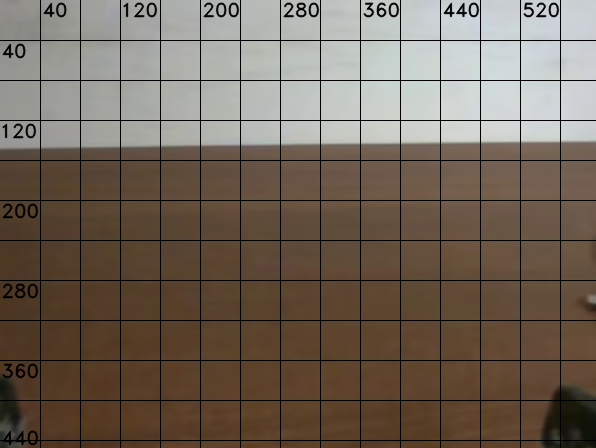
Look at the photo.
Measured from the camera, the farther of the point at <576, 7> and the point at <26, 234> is the point at <576, 7>.
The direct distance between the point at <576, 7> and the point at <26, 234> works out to 60.2 centimetres.
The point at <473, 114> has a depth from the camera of 64.1 centimetres.
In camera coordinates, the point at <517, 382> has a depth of 33.4 centimetres.
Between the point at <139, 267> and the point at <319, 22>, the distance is 32.0 centimetres.
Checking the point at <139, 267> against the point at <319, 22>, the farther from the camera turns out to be the point at <319, 22>.
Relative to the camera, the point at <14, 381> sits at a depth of 31.7 centimetres.
